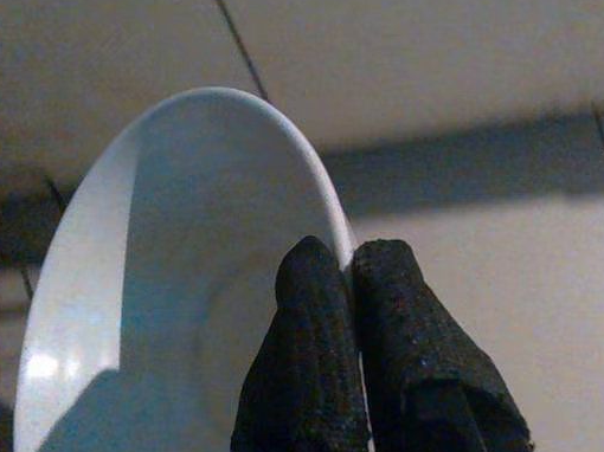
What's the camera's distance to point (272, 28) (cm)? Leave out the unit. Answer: 46.0
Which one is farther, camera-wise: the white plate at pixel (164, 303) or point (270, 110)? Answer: white plate at pixel (164, 303)
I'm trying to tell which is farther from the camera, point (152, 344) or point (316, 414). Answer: point (152, 344)
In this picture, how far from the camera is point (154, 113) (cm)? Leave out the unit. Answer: 17.1
